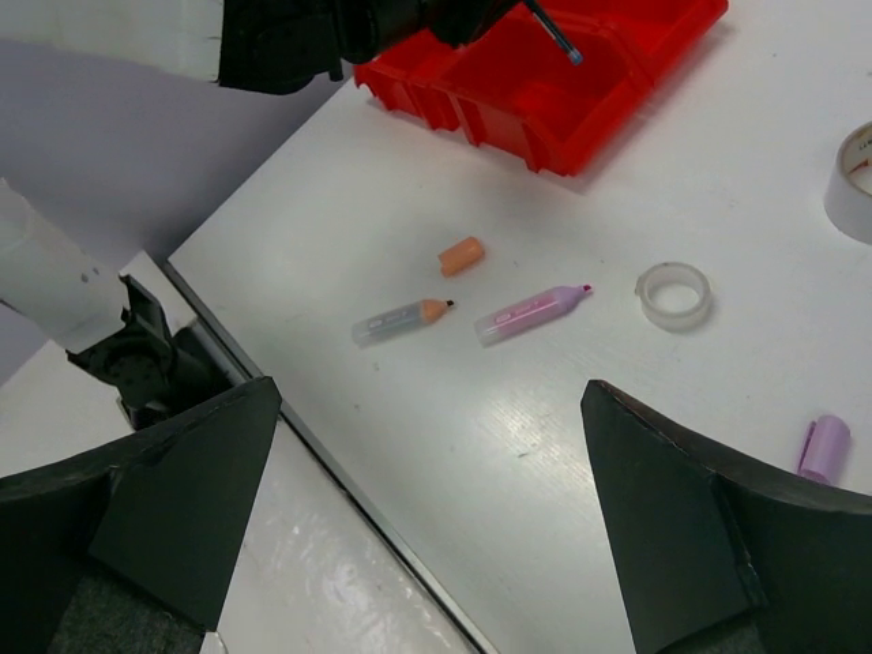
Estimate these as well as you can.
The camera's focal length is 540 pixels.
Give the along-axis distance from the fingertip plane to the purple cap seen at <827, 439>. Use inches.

Around 2.9in to go.

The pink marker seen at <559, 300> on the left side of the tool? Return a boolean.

false

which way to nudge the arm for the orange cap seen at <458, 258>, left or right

It's right for the orange cap seen at <458, 258>.

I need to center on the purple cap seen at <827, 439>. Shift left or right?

right

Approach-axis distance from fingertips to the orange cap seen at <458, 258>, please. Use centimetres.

Around 28.9cm to go.

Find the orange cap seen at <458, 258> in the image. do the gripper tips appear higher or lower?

The gripper tips are lower in the image.

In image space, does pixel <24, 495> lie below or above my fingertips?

In the image, pixel <24, 495> is below the fingertips.

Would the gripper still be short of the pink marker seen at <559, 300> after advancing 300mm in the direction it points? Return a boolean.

false

